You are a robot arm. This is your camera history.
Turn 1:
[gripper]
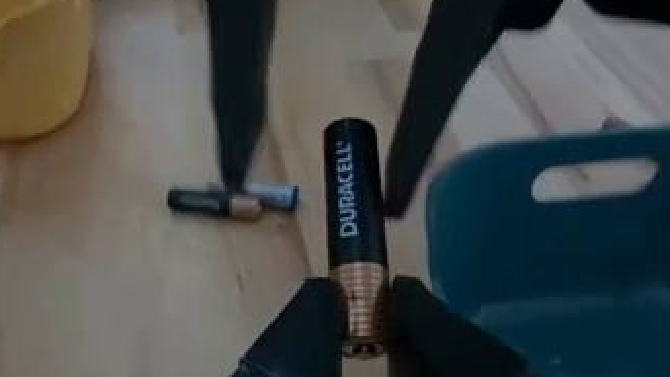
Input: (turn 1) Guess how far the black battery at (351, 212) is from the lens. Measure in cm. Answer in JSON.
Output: {"result_cm": 11}
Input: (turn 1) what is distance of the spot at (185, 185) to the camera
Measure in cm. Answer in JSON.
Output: {"result_cm": 32}
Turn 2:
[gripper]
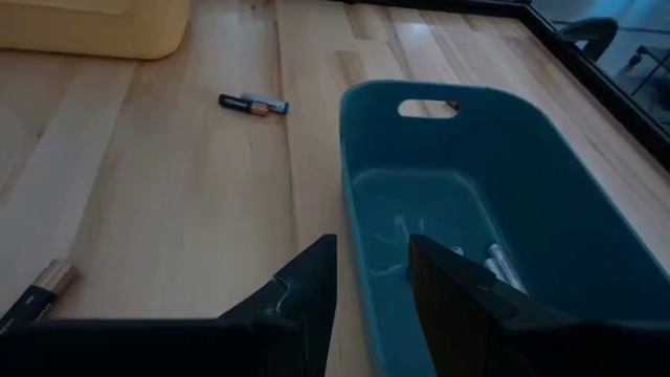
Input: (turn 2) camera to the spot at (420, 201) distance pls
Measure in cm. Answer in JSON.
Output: {"result_cm": 27}
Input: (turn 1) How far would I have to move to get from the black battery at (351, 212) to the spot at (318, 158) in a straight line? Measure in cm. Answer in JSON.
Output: {"result_cm": 23}
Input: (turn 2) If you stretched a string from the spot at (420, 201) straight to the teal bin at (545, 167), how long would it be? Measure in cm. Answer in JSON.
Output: {"result_cm": 9}
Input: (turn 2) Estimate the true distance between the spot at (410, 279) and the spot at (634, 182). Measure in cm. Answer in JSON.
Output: {"result_cm": 27}
